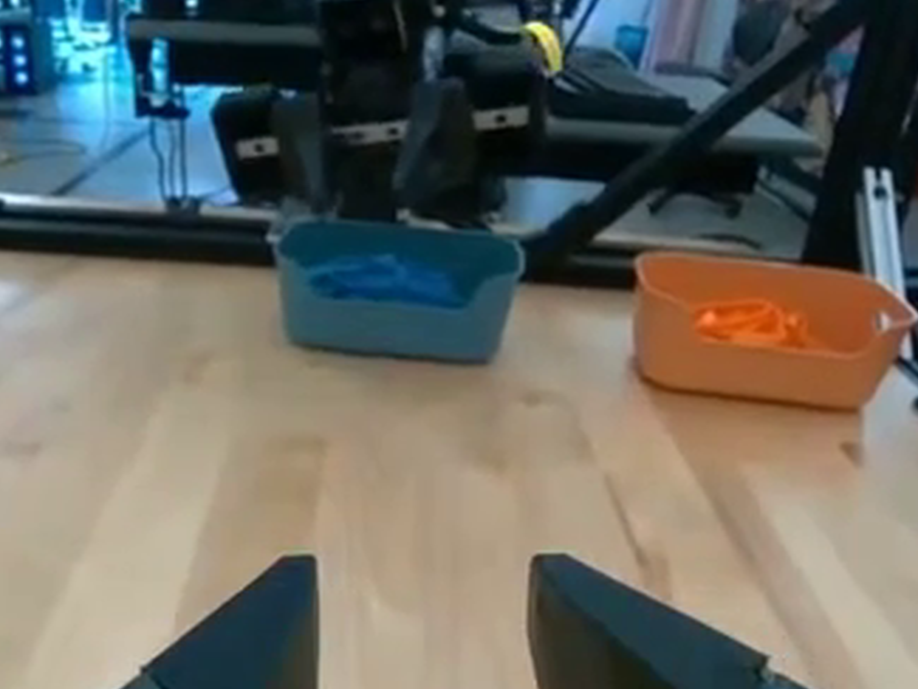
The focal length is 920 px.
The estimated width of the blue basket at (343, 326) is 14.0 cm.
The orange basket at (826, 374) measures 14.7 cm across.
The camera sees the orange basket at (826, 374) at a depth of 52.6 cm.
